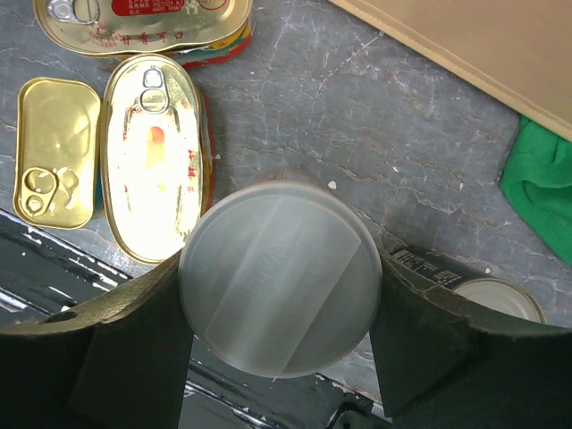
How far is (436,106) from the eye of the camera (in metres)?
0.291

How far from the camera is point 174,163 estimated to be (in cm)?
24.7

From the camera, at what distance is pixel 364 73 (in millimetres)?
286

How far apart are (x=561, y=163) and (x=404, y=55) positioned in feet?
0.512

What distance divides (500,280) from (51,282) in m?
0.334

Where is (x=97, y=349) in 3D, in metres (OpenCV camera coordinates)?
(-0.036, 0.026, 0.067)

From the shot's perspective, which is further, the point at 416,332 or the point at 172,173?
the point at 172,173

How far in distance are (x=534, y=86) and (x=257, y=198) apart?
0.279 metres

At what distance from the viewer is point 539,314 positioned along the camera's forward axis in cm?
19.9

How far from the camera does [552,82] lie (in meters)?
0.277

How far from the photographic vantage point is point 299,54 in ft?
0.929

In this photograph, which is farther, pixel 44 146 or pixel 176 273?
pixel 44 146

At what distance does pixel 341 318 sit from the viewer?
11.4 cm

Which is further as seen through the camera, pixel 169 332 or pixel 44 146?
pixel 44 146

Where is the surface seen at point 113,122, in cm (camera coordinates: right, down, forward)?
(-12.0, -6.5, 24.2)

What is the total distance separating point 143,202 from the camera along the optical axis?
0.249 m

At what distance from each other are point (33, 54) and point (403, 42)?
0.959 feet

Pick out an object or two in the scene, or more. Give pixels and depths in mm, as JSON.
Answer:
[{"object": "oval tin", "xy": [154, 156], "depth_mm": 246}, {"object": "dark can", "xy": [442, 266], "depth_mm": 230}, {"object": "white-lidded cylinder", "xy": [280, 282], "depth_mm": 112}]
